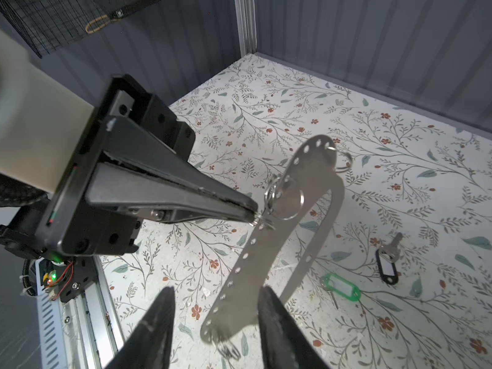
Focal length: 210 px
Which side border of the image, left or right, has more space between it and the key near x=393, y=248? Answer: Left.
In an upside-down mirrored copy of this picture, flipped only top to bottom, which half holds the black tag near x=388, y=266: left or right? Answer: Right.
